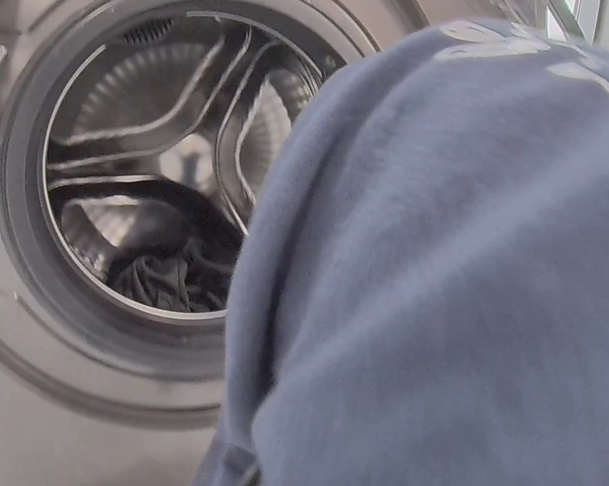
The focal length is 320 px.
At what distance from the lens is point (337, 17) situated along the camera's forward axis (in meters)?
0.230

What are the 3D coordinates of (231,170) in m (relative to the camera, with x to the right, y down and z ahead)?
(-0.114, -0.115, 0.504)

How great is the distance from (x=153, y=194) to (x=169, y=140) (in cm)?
8.5

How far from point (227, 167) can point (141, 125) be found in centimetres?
14.2

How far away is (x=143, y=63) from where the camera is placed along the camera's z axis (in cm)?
40.2

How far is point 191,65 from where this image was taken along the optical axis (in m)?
0.432

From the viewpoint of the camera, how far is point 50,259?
8.33 inches

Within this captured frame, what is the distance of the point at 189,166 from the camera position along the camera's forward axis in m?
0.482

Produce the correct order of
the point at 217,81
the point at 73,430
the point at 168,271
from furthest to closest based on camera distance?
the point at 217,81 → the point at 168,271 → the point at 73,430

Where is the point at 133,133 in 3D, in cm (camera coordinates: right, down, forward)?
(-24.3, -16.2, 43.0)

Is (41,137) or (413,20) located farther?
(413,20)

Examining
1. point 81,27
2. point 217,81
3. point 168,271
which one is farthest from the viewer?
point 217,81

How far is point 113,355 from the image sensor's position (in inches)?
9.40

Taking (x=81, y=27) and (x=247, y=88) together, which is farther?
(x=247, y=88)

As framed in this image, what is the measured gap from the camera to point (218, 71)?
0.452 m

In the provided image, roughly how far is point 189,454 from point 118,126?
1.439ft

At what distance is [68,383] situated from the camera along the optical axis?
8.89 inches

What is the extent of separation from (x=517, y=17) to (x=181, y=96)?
438 millimetres

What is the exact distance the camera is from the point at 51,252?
21.8cm

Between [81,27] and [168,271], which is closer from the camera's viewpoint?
[81,27]

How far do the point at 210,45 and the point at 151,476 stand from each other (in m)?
0.574

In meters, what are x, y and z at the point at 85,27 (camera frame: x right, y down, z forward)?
(-0.138, -0.141, 0.165)

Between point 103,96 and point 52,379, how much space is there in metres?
0.369
